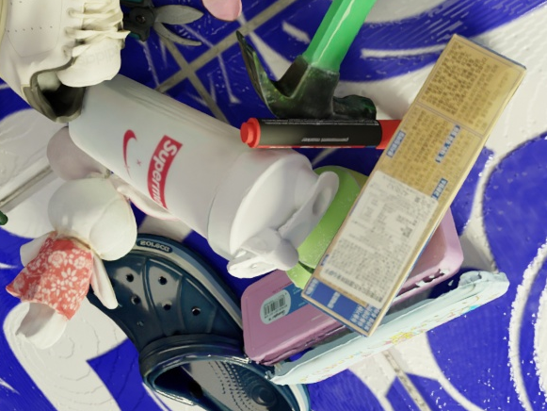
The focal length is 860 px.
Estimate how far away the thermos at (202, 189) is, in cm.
67.3
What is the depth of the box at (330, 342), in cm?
71.0
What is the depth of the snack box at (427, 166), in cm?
59.2
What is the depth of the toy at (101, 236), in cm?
74.0
